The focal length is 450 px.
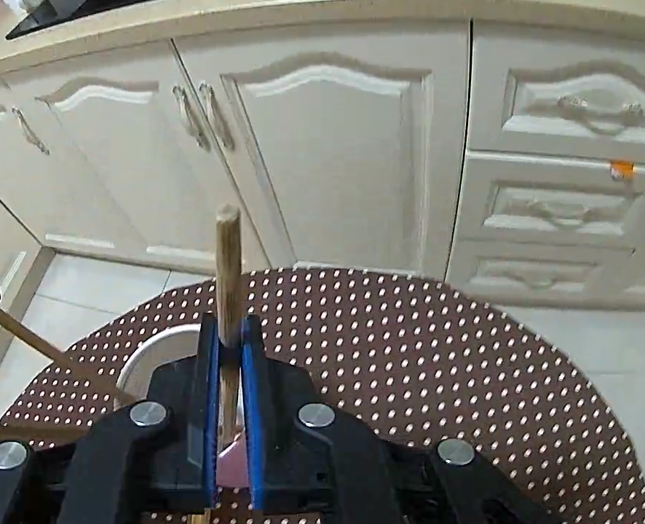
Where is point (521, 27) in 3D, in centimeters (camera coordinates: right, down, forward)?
(24.9, -26.0, 44.0)

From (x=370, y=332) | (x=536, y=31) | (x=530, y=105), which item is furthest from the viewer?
(x=530, y=105)

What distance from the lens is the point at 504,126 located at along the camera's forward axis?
0.576 metres

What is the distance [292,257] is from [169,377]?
914 mm

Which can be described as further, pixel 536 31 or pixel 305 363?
pixel 536 31

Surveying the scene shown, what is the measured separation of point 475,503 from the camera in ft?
0.208

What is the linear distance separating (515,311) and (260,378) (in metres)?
1.040

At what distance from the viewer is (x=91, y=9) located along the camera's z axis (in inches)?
22.64

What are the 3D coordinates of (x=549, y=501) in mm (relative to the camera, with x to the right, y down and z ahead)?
(160, 160, 243)

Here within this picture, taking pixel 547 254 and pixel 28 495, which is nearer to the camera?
pixel 28 495

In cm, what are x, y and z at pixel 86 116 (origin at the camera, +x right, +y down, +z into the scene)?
(-41.7, -26.0, 69.5)

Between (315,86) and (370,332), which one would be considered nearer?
(370,332)

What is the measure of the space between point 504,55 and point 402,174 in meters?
0.267

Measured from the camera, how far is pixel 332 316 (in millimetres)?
342

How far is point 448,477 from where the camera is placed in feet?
0.230

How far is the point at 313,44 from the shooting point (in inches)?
20.41

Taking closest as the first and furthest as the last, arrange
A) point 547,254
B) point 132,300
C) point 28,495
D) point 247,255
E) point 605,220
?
point 28,495
point 605,220
point 547,254
point 247,255
point 132,300

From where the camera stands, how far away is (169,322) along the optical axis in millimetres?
356

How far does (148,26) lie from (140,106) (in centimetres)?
17.7

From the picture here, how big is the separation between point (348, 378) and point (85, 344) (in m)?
0.226

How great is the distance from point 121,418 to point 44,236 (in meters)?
1.379

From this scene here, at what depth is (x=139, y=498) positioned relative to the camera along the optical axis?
0.062 m

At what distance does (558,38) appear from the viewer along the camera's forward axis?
438mm
